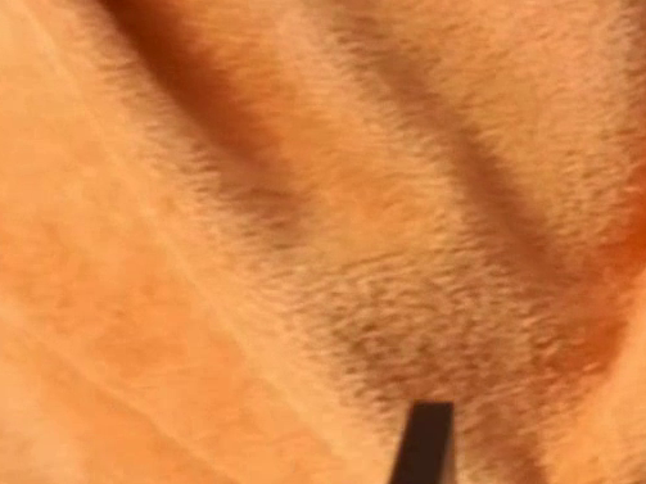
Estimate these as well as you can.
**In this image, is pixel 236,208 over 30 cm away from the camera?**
No.

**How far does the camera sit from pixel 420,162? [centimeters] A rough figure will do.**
Pixel 420,162 appears at a camera distance of 21 cm.

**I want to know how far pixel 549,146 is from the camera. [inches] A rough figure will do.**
The camera is separated from pixel 549,146 by 9 in.

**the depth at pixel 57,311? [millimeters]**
Relative to the camera, pixel 57,311 sits at a depth of 255 mm.

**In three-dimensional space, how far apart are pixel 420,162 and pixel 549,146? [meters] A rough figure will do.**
The distance from pixel 420,162 to pixel 549,146 is 0.04 m.

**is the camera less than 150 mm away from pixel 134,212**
No.

